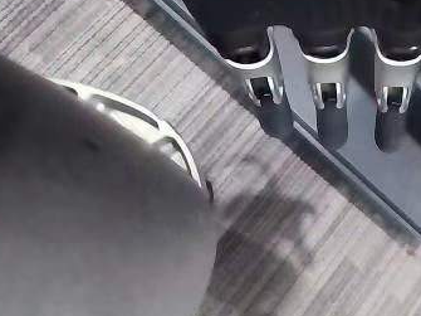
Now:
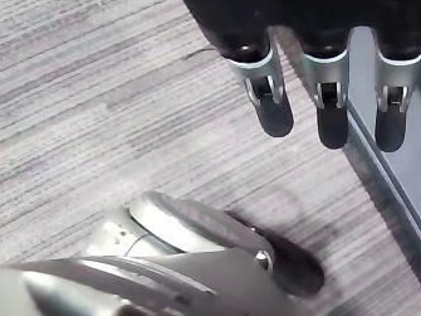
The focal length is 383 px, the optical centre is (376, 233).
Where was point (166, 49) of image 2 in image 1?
out of view
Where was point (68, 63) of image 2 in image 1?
out of view
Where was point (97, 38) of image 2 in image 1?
out of view
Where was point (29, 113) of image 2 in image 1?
out of view
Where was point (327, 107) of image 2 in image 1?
on the gripper
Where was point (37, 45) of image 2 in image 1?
out of view
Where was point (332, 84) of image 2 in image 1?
on the gripper
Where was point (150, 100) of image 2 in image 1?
out of view
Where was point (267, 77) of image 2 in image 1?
on the gripper
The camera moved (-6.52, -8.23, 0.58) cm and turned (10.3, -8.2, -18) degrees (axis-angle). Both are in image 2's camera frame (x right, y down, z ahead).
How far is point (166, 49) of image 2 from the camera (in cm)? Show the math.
In image 1: out of view, so can't triangulate
Depth by eye ≈ 55.1 cm
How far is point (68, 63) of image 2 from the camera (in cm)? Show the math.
In image 1: out of view, so can't triangulate
Depth by eye ≈ 52.0 cm
